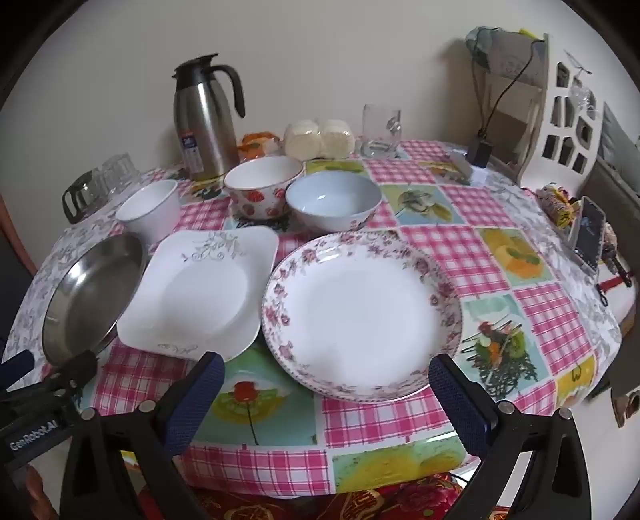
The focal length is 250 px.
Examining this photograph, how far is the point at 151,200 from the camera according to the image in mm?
336

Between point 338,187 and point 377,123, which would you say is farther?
point 377,123

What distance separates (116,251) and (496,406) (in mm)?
463

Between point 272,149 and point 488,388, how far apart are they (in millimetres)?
542

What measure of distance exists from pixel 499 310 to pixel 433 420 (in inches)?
5.93

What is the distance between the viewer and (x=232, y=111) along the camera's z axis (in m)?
0.498

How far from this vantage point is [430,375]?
10.1cm

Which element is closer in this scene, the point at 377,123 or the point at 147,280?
the point at 147,280

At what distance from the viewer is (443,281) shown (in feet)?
0.730

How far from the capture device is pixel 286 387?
18.5cm

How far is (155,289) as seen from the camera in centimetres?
24.0

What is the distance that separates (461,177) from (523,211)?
152 millimetres

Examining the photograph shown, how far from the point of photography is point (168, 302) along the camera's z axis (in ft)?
0.774

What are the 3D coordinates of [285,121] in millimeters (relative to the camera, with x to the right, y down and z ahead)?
(-104, -429, 551)

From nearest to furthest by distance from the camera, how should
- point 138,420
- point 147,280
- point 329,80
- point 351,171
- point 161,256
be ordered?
point 138,420 → point 147,280 → point 161,256 → point 351,171 → point 329,80

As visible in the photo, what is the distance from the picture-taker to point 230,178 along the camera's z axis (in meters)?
0.316

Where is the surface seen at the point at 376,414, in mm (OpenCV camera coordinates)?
(40, 101, 167)

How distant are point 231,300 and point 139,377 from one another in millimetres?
131

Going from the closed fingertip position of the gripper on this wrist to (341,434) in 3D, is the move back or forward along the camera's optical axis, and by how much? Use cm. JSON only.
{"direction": "forward", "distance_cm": 2.8}

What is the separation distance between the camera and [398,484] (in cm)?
13.6

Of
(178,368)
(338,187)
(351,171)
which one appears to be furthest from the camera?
(351,171)

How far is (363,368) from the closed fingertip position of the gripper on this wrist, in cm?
7.6

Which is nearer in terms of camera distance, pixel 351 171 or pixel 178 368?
pixel 178 368

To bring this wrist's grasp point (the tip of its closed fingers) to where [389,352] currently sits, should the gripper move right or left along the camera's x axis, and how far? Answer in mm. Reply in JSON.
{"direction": "right", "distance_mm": 54}

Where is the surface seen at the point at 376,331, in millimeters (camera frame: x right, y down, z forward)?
(47, 44, 212)

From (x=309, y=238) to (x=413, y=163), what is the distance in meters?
0.332

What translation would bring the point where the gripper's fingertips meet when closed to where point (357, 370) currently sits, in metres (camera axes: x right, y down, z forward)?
(0.025, 0.034, 0.059)
